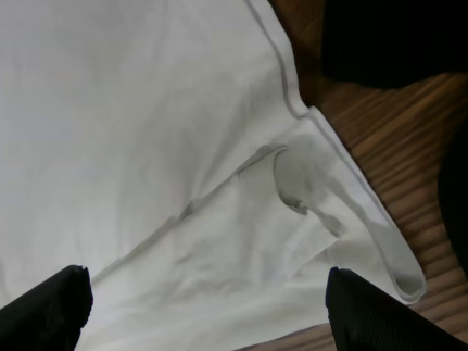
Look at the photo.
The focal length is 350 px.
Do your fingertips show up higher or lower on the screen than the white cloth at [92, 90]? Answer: Lower.
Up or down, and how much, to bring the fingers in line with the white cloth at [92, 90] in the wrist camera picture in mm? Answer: Up by 16 mm.
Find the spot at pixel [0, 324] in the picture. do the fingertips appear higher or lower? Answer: Higher.
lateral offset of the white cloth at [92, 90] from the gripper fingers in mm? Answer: Left by 74 mm.
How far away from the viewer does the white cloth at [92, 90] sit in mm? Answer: About 221 mm.
